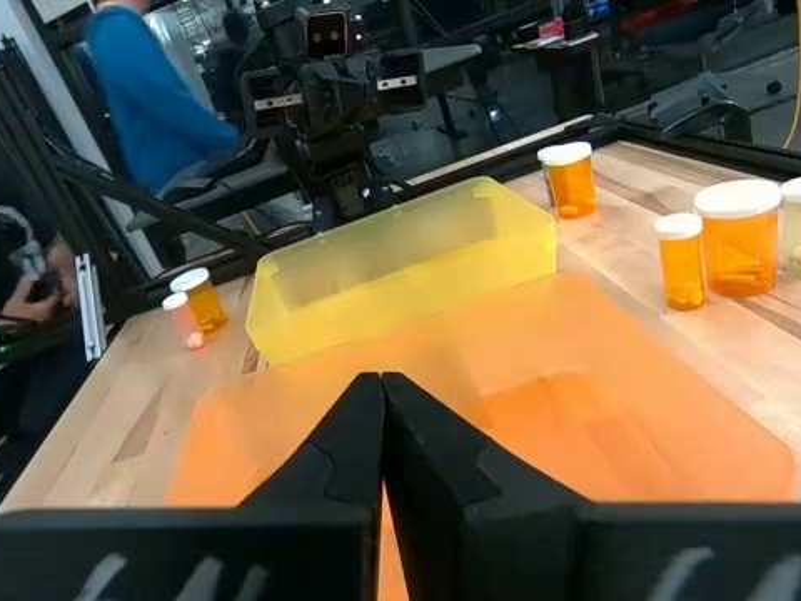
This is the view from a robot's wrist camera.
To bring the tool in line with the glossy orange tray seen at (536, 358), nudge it right.
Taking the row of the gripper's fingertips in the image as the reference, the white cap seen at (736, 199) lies above it.
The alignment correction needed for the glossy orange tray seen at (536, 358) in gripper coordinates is 12.9 centimeters to the right and 11.6 centimeters down.
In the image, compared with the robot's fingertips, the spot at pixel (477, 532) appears lower.
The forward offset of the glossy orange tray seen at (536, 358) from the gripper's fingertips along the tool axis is 24.9 centimeters.
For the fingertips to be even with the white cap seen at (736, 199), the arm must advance 25.3 centimeters.
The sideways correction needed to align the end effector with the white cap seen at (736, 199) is 24.6 centimeters to the right.
